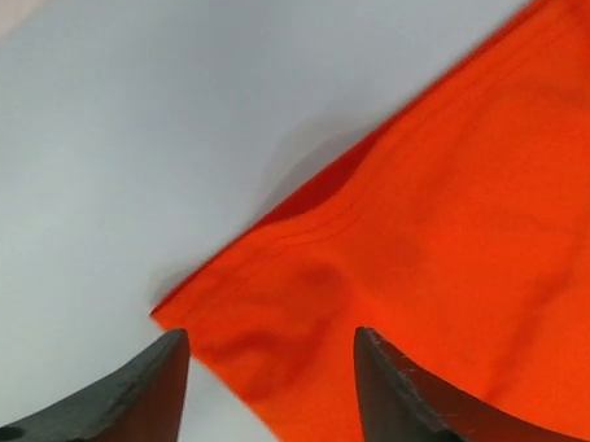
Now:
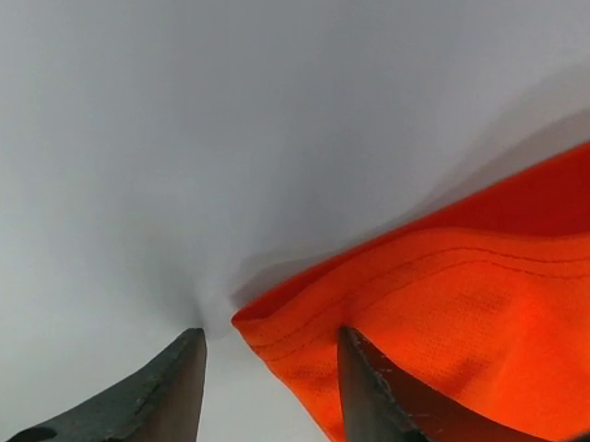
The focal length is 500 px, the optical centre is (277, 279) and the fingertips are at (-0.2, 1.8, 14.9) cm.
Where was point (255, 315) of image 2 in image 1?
[164, 310]
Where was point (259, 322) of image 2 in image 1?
[168, 314]
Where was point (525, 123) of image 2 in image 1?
[290, 160]
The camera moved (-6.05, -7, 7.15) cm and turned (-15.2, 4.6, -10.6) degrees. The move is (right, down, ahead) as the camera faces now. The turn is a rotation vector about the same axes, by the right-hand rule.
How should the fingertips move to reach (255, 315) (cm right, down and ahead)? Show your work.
Match in image 1: (164, 310)
Lens distortion: small
Corrected for the turn = (164, 310) rotated by (15.2, -4.6, 10.6) degrees = (126, 149)
Shift in y = 149 - 315 = -166 px
Pixels from centre = 149 - 279 = -130 px
Depth = (focal length · move down - pixels from centre · move ahead) / shift = (500 · (-7) - (-130) · 7.15) / (-166) = (-3500 - (-929.5)) / (-166) = -2570.5 / (-166) = 15.5 cm
Right of the camera = (x - centre x) · depth / focal length = (255 - 277) · 15.5 / 500 = -0.7 cm
Down from the camera = (y - centre y) · depth / focal length = (315 - 279) · 15.5 / 500 = 1.1 cm
Offset = (right, down, depth) - fingertips = (-0.7, 1.1, 15.5) - (-0.2, 1.8, 14.9) = (-0.5, -0.7, 0.6) cm
Is that point where the fingertips would close? maybe
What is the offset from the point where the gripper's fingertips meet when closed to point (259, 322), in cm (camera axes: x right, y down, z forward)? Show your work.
Match in image 1: (168, 314)
Lens distortion: small
Corrected for the turn = (168, 314) rotated by (15.2, -4.6, 10.6) degrees = (130, 154)
Shift in y = 154 - 322 = -168 px
Pixels from centre = 154 - 279 = -125 px
Depth = (focal length · move down - pixels from centre · move ahead) / shift = (500 · (-7) - (-125) · 7.15) / (-168) = (-3500 - (-893.75)) / (-168) = -2606.25 / (-168) = 15.5 cm
Right of the camera = (x - centre x) · depth / focal length = (259 - 277) · 15.5 / 500 = -0.6 cm
Down from the camera = (y - centre y) · depth / focal length = (322 - 279) · 15.5 / 500 = 1.3 cm
Offset = (right, down, depth) - fingertips = (-0.6, 1.3, 15.5) - (-0.2, 1.8, 14.9) = (-0.4, -0.5, 0.6) cm
Is that point where the fingertips would close? maybe
